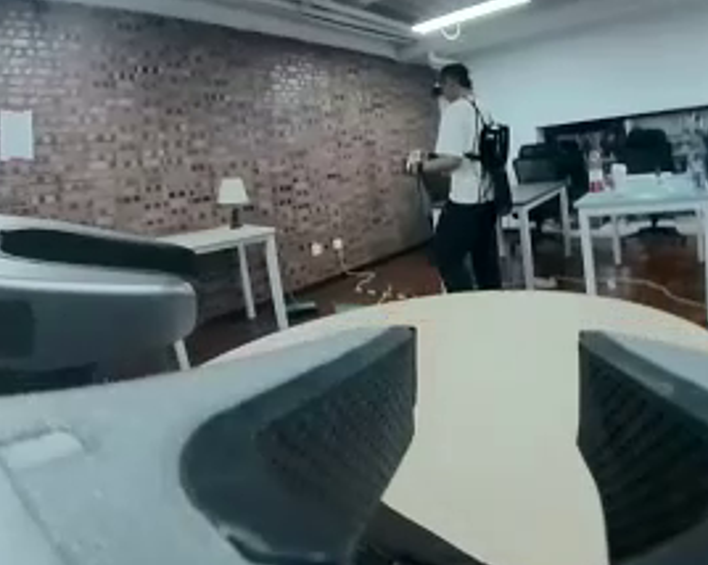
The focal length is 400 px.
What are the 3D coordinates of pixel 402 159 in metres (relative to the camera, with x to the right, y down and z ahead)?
(0.516, -1.375, 4.451)

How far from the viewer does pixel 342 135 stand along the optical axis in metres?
3.85

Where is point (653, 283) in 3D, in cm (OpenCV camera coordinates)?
(204.6, 15.8, 235.8)

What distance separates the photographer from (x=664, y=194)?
1.73 metres

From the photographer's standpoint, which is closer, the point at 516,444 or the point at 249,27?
the point at 516,444

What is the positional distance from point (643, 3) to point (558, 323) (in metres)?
3.56

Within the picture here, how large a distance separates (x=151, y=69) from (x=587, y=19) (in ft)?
12.67

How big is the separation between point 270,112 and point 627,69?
3.57 metres

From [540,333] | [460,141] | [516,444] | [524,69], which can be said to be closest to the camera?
[516,444]

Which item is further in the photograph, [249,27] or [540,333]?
[249,27]

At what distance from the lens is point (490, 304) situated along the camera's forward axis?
961 millimetres

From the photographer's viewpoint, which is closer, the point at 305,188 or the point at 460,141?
the point at 460,141

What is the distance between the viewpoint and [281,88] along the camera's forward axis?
333.8cm

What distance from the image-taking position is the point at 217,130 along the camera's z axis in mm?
3081

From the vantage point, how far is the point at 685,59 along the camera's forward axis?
247.4 centimetres

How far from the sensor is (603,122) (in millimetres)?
3405

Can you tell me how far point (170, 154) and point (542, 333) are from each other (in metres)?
2.91

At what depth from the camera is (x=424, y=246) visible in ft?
15.81

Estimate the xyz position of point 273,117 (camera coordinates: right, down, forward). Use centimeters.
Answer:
(-75.5, -135.4, 336.0)

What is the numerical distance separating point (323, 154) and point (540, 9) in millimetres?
2651

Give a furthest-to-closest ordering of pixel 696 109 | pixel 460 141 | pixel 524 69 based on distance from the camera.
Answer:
pixel 524 69 > pixel 696 109 > pixel 460 141

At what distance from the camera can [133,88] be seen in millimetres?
2612

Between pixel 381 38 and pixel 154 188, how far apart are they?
2.77m
